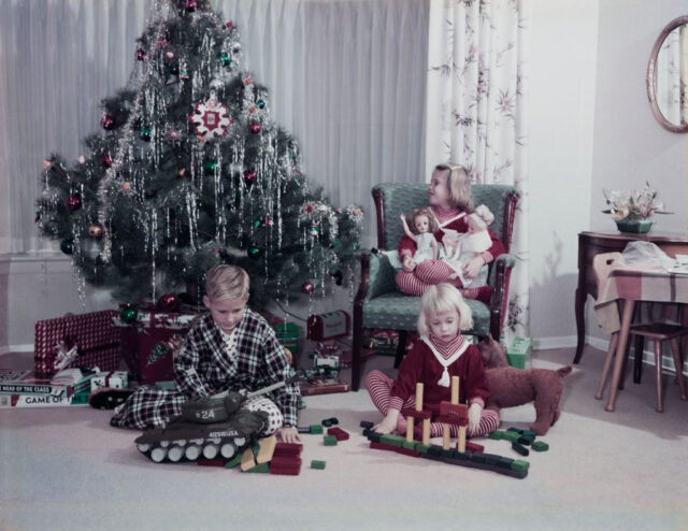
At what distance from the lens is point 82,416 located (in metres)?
3.11

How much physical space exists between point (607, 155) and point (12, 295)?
4.07 m

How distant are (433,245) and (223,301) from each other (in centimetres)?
139

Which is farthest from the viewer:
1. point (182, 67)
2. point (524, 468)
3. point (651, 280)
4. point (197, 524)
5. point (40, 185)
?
point (40, 185)

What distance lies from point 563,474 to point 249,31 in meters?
3.63

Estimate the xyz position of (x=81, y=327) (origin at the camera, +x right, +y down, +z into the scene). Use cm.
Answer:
(-148, 35, 380)

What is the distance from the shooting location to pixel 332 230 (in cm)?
391

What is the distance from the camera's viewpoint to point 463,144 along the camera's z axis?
14.6ft

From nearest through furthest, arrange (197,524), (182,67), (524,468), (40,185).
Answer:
1. (197,524)
2. (524,468)
3. (182,67)
4. (40,185)

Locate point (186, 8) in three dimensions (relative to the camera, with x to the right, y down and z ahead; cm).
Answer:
(-87, -143, 374)

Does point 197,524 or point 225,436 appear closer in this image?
point 197,524

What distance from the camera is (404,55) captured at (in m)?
4.84

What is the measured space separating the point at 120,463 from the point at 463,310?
4.87ft

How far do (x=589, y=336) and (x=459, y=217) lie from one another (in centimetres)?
163

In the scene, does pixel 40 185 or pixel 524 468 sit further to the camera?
pixel 40 185

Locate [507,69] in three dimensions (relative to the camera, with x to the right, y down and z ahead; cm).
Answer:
(106, -127, 438)

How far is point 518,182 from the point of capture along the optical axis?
441cm

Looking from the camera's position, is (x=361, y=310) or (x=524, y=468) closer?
(x=524, y=468)

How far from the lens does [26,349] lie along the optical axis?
443cm

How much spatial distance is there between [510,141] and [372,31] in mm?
1321

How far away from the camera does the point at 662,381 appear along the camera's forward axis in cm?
324

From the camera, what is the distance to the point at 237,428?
2.51m

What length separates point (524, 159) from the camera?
4.40 meters
